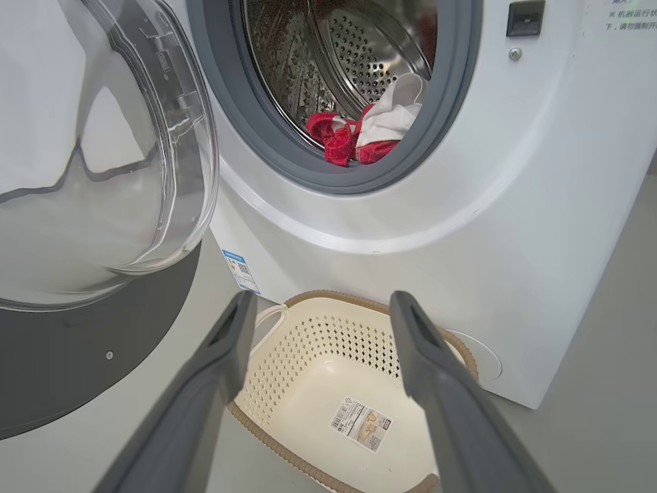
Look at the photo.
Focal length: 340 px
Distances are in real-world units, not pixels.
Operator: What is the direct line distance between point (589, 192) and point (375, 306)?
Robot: Approximately 11.6 in
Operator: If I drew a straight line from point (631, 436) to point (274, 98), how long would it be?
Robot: Approximately 27.3 in
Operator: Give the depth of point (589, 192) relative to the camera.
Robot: Approximately 10.6 in
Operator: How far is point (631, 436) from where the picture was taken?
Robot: Approximately 16.8 in
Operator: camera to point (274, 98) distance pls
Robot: Approximately 20.7 in
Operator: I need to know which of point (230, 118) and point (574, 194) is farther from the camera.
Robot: Point (230, 118)
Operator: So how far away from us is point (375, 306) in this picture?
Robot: Approximately 19.5 in
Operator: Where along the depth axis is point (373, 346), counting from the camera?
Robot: Approximately 21.3 in
